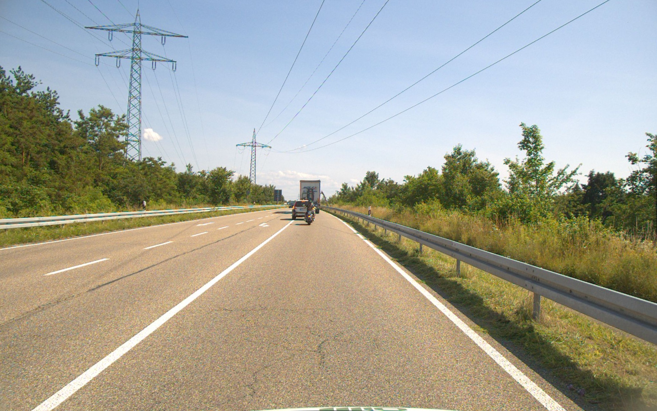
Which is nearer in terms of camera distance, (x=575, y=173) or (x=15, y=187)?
(x=15, y=187)

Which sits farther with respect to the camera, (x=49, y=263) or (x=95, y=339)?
(x=49, y=263)

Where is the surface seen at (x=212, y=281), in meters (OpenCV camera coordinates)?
(-2.23, 1.37, 10.14)

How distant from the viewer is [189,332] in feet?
20.6

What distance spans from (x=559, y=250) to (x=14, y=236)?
16.7 meters

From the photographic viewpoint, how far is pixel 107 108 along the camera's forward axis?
154 ft

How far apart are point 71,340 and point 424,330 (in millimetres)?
3911

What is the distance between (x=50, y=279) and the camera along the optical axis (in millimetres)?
10011

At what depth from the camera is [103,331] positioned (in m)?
6.30

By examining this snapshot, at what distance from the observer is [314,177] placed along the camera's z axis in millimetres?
69451

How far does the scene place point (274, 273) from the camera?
37.4 feet

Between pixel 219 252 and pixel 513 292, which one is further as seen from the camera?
pixel 219 252

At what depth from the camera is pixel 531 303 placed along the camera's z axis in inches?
282

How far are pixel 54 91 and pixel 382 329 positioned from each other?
47.4m

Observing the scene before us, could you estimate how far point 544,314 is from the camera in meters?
6.81

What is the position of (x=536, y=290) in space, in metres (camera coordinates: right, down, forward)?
(2.63, 1.10, 7.15)

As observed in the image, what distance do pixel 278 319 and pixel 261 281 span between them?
10.9 feet

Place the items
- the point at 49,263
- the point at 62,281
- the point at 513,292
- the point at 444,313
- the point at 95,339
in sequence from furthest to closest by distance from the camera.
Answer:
the point at 49,263, the point at 62,281, the point at 513,292, the point at 444,313, the point at 95,339

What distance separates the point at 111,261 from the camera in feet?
42.5

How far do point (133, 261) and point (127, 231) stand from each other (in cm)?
1310

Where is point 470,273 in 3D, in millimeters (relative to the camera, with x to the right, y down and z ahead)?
(2661, 1317, 10744)

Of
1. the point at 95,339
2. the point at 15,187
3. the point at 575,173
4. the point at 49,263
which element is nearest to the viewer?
the point at 95,339

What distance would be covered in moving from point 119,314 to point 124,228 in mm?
20815
